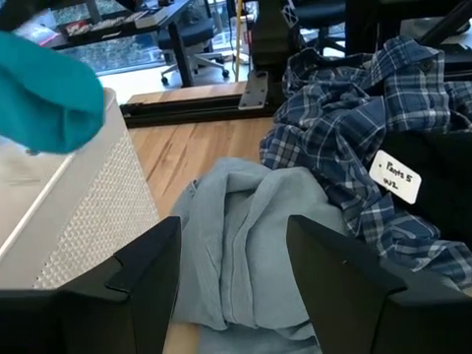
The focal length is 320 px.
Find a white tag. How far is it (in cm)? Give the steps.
Position in the image: (392, 175)
Endpoints: (373, 162), (417, 191)
Span in pixels = √((417 - 373)² + (191 - 162)²) = 53 px
True span ≈ 5.3 cm
Depth = focal length · true span / span in pixels = 320 · 5.3 / 53 = 32.0 cm
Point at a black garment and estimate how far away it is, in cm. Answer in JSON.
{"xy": [460, 161], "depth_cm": 31.4}
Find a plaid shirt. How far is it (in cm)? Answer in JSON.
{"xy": [321, 143], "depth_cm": 31.2}
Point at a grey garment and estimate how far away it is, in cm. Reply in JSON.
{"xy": [235, 206], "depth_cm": 30.6}
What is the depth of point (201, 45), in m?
3.047
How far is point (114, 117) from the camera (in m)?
0.221
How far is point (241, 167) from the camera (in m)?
0.330
